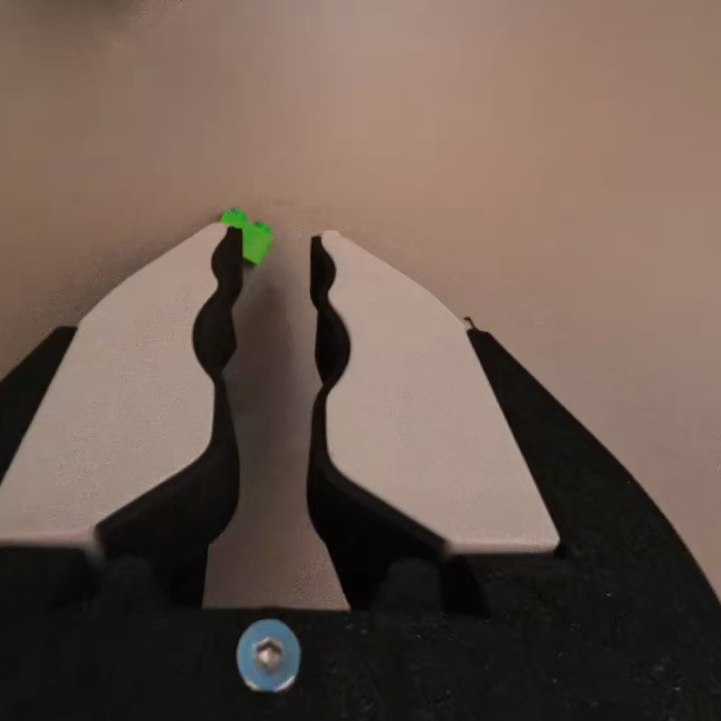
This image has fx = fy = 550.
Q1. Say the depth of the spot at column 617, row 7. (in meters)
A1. 0.179m

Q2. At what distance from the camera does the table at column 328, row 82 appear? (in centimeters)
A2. 15.6cm

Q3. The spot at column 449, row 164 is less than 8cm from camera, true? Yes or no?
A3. no

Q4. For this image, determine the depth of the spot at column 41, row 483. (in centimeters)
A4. 6.6cm

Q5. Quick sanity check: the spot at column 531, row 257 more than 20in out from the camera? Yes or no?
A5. no

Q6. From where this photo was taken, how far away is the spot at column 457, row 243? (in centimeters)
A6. 17.9cm

